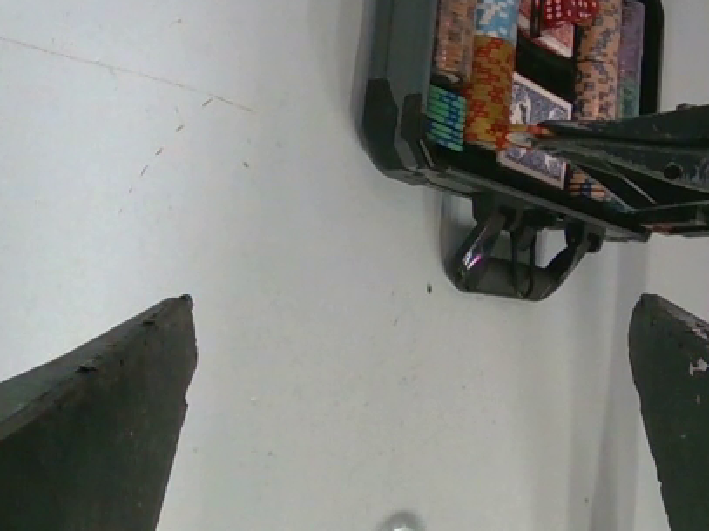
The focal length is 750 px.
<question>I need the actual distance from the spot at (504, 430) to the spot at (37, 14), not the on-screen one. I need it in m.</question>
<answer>About 0.406 m, straight-line.</answer>
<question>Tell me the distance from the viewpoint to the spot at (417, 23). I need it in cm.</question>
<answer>40.0 cm.</answer>
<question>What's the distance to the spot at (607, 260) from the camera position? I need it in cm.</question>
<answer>I'd estimate 66.6 cm.</answer>
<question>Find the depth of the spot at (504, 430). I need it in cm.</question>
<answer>Approximately 54.5 cm.</answer>
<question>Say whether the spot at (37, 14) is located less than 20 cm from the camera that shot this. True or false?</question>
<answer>false</answer>
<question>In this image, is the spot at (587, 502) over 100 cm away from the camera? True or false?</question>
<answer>false</answer>
